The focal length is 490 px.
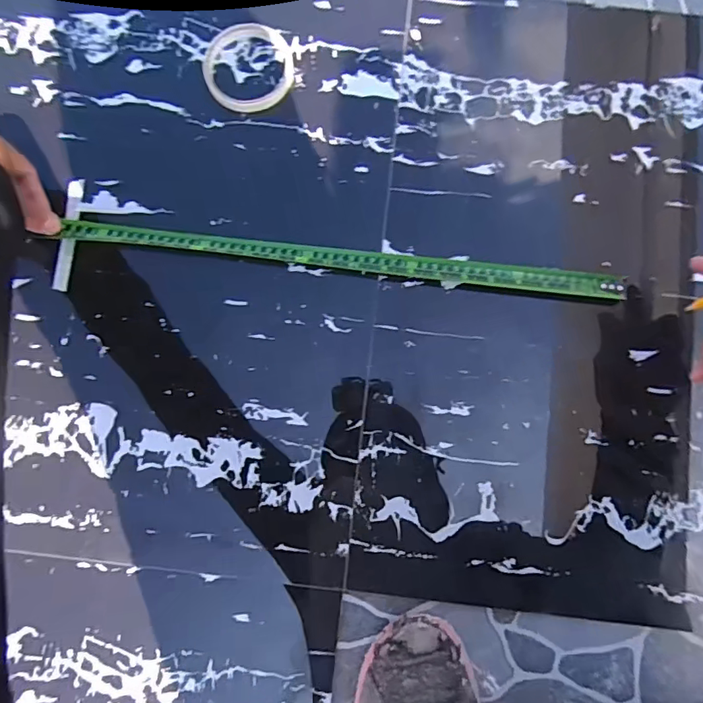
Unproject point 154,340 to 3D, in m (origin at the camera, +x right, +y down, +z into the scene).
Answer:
(-0.185, -0.010, 0.464)

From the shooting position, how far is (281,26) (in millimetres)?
497

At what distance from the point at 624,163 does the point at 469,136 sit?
0.155 m

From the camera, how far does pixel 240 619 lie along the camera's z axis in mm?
443

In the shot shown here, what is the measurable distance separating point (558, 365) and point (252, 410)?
29.1 cm

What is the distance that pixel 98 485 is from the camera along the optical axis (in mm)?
453

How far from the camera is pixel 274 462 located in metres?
0.456

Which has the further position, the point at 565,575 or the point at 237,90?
the point at 237,90

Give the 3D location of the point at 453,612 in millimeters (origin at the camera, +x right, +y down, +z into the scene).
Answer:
(93, 239, 451)

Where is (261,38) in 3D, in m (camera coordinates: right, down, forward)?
(-0.090, -0.314, 0.495)

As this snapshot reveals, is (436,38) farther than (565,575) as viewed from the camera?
Yes

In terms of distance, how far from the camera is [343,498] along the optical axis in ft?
1.492

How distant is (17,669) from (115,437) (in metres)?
0.217

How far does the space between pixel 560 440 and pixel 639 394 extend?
0.086 metres

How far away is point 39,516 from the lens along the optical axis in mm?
451

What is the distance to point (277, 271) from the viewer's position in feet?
1.548

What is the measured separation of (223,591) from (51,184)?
41.8cm

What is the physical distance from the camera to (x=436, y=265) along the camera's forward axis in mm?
467

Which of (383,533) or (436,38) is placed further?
(436,38)

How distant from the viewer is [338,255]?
47.2cm

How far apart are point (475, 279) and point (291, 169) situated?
0.209 metres
